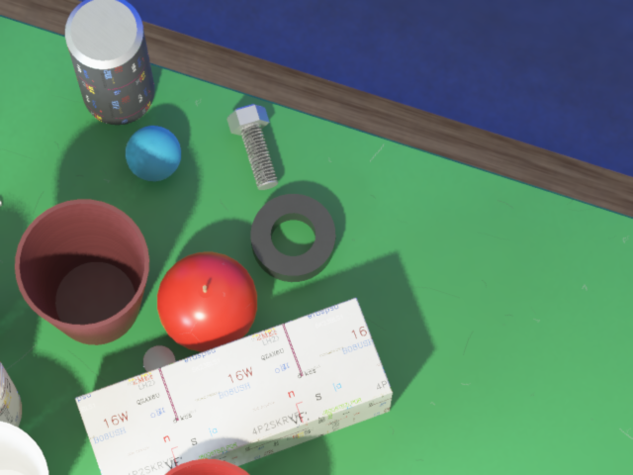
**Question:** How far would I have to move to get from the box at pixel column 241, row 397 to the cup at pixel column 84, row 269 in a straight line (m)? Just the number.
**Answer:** 0.17

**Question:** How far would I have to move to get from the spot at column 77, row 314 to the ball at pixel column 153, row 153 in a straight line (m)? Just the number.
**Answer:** 0.13

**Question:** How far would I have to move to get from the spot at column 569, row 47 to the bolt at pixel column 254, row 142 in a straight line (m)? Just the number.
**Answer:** 0.72

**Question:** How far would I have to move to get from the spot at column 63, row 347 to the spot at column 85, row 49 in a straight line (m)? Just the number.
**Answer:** 0.22

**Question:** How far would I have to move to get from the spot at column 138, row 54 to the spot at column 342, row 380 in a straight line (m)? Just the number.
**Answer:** 0.26

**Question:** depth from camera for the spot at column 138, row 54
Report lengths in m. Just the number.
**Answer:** 1.66

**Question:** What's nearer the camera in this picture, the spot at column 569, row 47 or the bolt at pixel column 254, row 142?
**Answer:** bolt at pixel column 254, row 142

